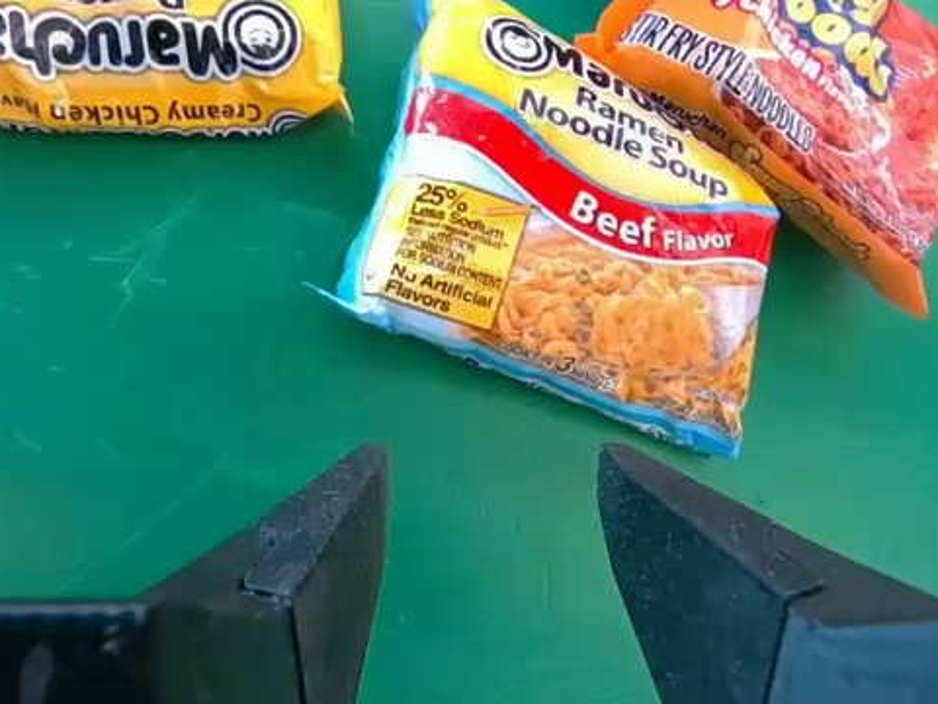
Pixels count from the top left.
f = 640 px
Input: I need the approach-axis distance from the fingertips to the yellow packet at pixel [81, 49].
A. 161 millimeters
B. 90 millimeters
Output: B
Input: What's the left-right and up-down distance between where the gripper is pointing and the orange-red packet at pixel [825, 88]?
A. 116 millimeters to the right, 68 millimeters down
B. 116 millimeters to the left, 68 millimeters up
C. 116 millimeters to the right, 68 millimeters up
D. 116 millimeters to the left, 68 millimeters down
Output: C
Input: The yellow packet at pixel [81, 49]: left or right of the hand?
A. left
B. right
Output: A
Input: what in-plane offset gets the end effector aligned with the beef packet at pixel [589, 274] in the wrist cam view
A. 32 millimeters to the left, 17 millimeters up
B. 32 millimeters to the right, 17 millimeters up
Output: B
Input: Given the wrist camera frame, should the end effector be moved up or down to point directly at the yellow packet at pixel [81, 49]?
A. up
B. down
Output: A
Input: Given the gripper's current pointing direction, how far ahead of the fingertips is the beef packet at pixel [589, 274]?
A. 76 millimeters
B. 40 millimeters
Output: A
